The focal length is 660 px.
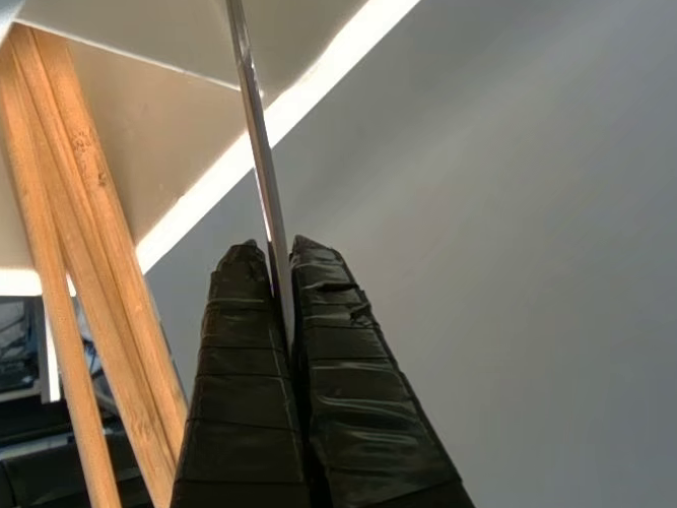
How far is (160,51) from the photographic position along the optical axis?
0.14 meters

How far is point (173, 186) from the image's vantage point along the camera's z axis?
0.563 feet

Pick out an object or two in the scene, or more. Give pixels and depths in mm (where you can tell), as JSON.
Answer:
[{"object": "caddy", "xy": [139, 6], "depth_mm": 135}, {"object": "chopsticks", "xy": [58, 198], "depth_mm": 165}, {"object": "thin shiny spoon handle", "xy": [252, 97]}]

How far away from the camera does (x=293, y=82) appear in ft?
0.49

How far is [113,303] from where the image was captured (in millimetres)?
171

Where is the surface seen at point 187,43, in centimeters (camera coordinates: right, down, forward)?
(-3.3, -4.6, 14.4)

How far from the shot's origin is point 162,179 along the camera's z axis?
17.3cm

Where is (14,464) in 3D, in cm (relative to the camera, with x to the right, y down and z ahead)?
(-27.1, 17.7, 50.5)

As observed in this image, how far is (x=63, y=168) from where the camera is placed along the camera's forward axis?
167 mm

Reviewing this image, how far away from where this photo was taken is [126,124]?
18.0 centimetres

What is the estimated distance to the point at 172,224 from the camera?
0.18 m
